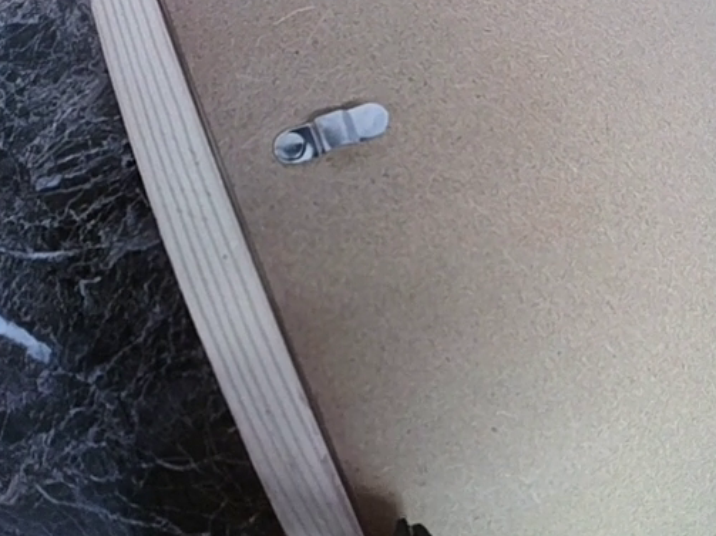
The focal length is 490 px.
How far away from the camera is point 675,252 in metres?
0.11

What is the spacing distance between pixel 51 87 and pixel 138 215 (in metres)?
0.04

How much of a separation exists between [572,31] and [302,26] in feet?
0.23

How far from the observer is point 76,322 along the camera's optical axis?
0.323ft

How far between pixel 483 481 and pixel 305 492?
40 millimetres

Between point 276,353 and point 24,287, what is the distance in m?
0.07

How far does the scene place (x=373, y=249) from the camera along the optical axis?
98mm

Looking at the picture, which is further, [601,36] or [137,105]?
[601,36]

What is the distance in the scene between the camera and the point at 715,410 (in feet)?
0.37

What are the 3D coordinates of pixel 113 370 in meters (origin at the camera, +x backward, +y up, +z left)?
(-0.099, -0.023, 0.055)

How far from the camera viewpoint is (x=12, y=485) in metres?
0.09

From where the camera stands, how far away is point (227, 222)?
8.8 cm

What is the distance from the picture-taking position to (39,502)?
0.09m

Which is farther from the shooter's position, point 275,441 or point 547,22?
point 547,22

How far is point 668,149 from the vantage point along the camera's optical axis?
0.11 m

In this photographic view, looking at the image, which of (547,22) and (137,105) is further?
(547,22)

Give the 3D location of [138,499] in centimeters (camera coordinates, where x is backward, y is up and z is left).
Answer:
(-9.8, -5.5, 5.1)

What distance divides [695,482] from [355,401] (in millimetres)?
107

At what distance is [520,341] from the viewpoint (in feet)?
0.34

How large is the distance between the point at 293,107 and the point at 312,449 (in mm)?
68

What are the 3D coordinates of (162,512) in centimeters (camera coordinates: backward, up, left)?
(-9.8, -5.8, 4.5)
